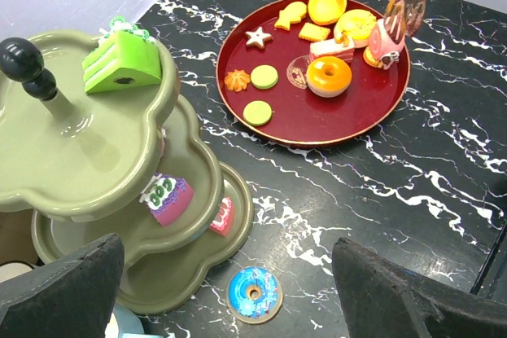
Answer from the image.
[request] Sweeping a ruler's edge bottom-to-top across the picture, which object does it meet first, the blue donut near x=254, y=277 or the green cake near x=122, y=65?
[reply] The blue donut.
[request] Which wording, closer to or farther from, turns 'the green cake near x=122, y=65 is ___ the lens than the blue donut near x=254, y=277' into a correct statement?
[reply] Closer to.
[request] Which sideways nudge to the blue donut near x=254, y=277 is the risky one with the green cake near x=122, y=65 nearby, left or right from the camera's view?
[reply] Left.
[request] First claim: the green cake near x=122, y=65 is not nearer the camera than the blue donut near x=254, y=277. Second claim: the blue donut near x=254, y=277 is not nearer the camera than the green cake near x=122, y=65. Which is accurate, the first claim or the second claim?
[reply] The second claim.
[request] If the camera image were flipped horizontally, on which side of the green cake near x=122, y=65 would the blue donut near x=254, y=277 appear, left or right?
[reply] Left.
